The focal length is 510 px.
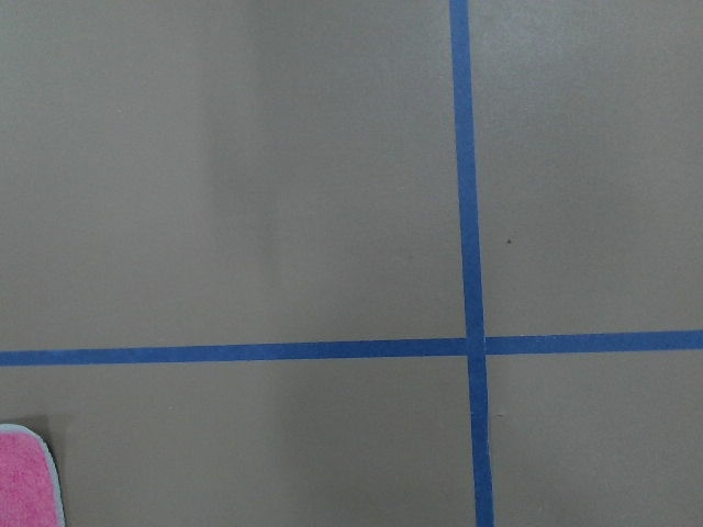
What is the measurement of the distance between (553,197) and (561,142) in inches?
1.18

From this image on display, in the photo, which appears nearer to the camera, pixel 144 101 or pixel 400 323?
pixel 400 323

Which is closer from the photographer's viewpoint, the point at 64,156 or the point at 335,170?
the point at 335,170

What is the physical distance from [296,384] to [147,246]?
0.13 m

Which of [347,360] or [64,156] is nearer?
[347,360]

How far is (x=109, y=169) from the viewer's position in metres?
0.33

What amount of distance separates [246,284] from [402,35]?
173mm

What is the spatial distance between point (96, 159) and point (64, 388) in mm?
152

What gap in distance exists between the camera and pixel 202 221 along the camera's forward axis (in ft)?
1.03

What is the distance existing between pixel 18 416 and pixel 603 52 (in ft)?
1.40

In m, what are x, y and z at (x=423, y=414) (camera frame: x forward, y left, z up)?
(0.291, -0.041, -0.088)

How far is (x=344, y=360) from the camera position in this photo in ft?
0.98

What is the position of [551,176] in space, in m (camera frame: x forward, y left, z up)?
(0.277, -0.109, 0.047)

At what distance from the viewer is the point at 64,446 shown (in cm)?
33.5

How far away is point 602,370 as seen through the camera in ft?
0.90

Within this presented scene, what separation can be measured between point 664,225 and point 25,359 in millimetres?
400

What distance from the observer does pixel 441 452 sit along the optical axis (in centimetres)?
28.9

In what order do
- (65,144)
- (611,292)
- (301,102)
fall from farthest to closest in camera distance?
(65,144) > (301,102) > (611,292)

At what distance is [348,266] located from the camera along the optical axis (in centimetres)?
29.8

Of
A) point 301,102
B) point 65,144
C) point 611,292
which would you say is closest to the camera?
point 611,292

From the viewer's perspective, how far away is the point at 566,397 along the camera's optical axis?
0.907ft

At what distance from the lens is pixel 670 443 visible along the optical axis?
0.875 feet

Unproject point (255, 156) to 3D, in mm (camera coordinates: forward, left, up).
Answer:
(308, 59, 64)
